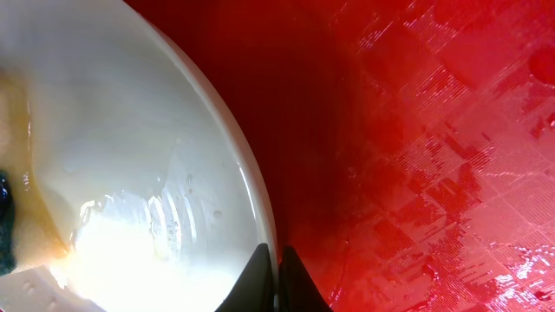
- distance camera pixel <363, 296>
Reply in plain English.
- It's about 3.8 inches away.
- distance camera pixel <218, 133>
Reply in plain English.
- It's about 3.7 inches away.
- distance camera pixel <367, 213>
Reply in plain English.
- It's about 3.4 inches away.
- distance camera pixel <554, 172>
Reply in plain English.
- It's about 2.6 inches away.
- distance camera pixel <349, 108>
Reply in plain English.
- It's about 3.1 inches away.
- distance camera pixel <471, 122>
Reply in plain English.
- It's about 2.7 inches away.
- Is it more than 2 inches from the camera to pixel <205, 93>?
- yes
